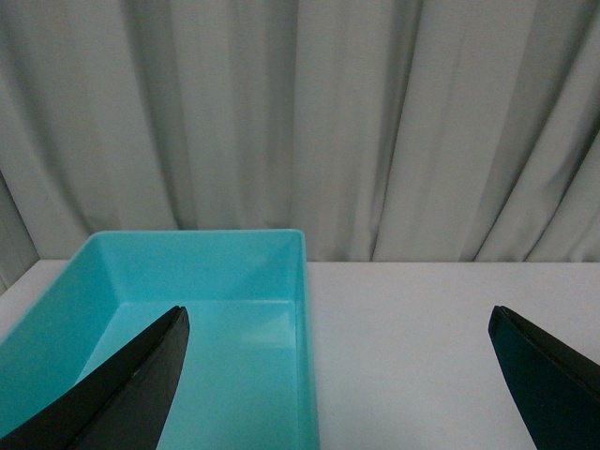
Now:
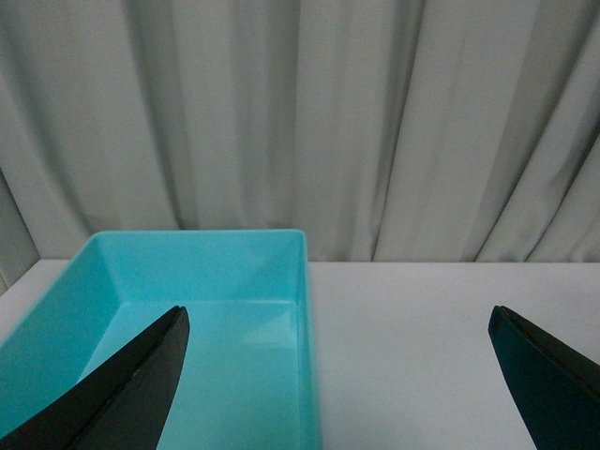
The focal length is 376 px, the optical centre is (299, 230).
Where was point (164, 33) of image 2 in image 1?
[162, 33]
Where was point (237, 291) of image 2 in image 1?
[236, 291]
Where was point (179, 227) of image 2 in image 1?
[178, 227]
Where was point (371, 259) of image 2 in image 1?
[370, 259]
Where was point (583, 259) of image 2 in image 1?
[582, 258]
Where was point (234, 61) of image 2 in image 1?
[233, 61]
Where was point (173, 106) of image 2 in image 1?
[172, 106]
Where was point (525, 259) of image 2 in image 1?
[524, 258]
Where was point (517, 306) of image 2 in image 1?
[517, 306]
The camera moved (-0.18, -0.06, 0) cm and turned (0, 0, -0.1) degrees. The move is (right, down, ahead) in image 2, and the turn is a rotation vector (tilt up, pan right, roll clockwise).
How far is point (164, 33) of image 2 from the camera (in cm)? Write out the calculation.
Same point in image 1: (162, 33)
Lens distortion: small
With the camera's turn undone = (162, 33) rotated by (0, 0, 0.1) degrees = (162, 33)
Disparity in x = 162 - 164 = -2 px, too small to triangulate
Depth ≈ 39.0 cm
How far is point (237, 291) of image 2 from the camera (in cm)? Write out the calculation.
Same point in image 1: (236, 291)
Lens distortion: small
With the camera's turn undone = (236, 291) rotated by (0, 0, 0.1) degrees = (236, 291)
Disparity in x = 236 - 237 = -1 px, too small to triangulate
Depth ≈ 45.9 cm
